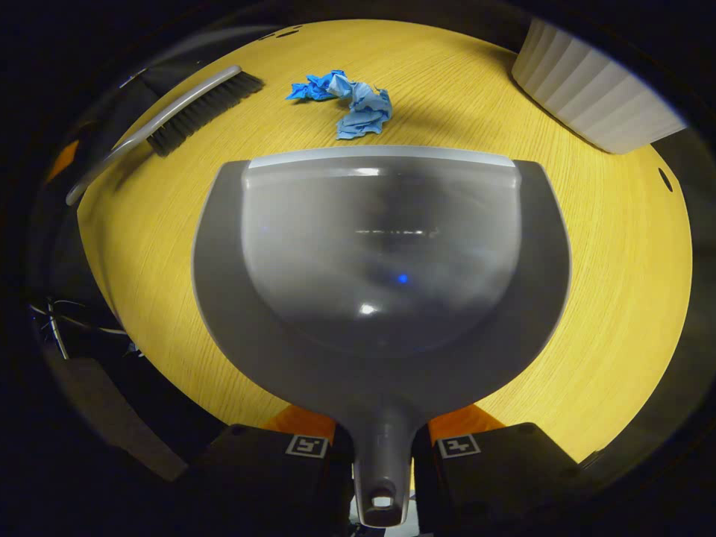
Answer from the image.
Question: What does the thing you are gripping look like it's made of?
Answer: Grey plastic

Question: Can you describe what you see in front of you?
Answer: I'm holding a grey dustpan over a yellowish wood-grain table with a brush, some crumpled blue material and a white ridged container on it.

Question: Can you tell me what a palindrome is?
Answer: A palindrome is a word or phrase that reads the same forwards and backwards.

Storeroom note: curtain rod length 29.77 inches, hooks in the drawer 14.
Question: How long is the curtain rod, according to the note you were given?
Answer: 29.77 inches

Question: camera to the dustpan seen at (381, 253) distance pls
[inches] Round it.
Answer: 6 inches.

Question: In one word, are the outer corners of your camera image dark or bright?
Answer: Dark

